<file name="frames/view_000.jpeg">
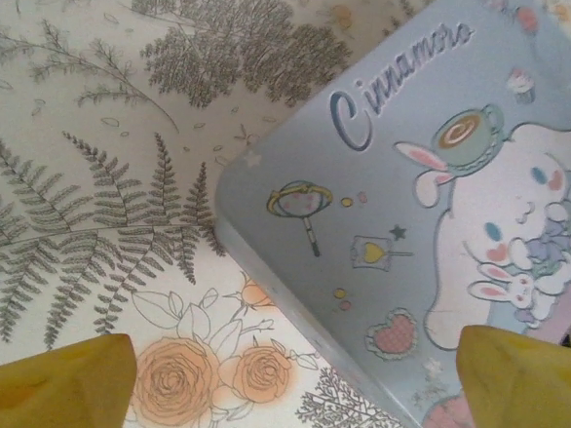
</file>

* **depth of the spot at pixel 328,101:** 13.3 centimeters
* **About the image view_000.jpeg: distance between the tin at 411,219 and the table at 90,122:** 16.1 centimeters
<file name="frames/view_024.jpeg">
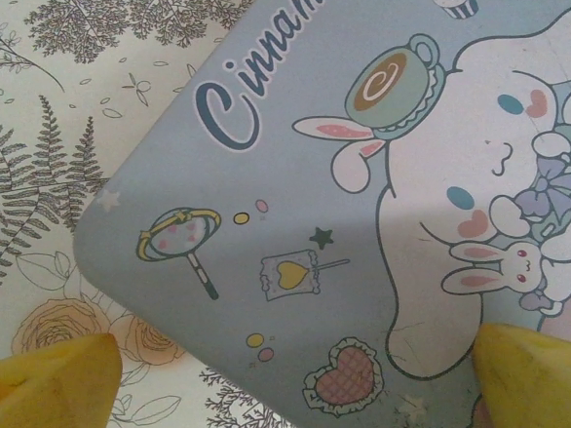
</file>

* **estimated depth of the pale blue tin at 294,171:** 10.3 centimeters
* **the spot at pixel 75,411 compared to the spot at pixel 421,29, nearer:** the spot at pixel 75,411
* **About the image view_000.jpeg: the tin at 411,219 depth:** 13.4 centimeters
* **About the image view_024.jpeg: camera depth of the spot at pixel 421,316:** 9.6 centimeters
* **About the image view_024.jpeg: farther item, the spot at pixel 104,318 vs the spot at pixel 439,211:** the spot at pixel 104,318
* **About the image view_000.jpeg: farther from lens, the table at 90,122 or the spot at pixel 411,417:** the table at 90,122
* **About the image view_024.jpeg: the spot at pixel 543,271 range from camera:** 10.0 centimeters
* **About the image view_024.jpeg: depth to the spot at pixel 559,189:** 10.6 centimeters
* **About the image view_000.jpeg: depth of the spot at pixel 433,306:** 13.0 centimeters
